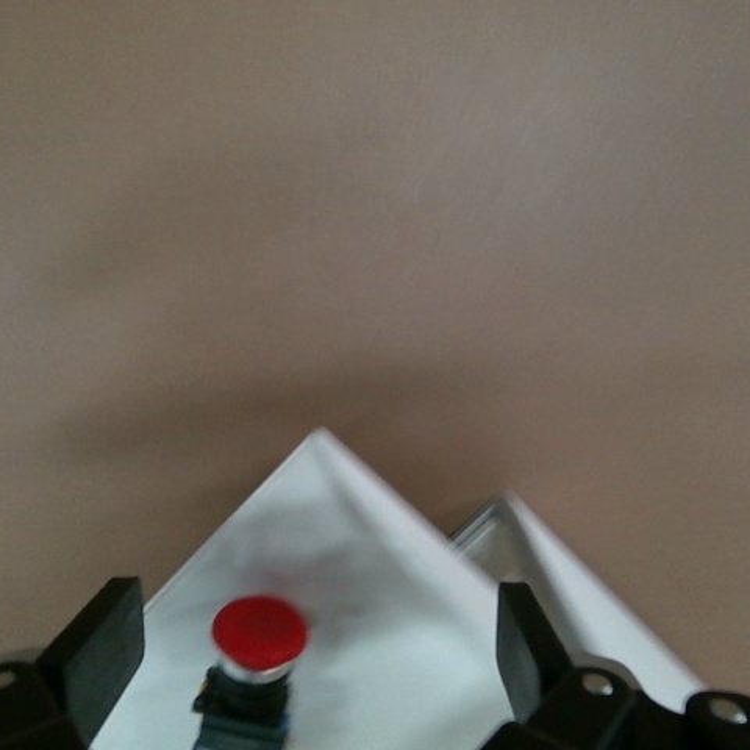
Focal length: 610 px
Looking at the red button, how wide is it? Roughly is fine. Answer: 0.04 m
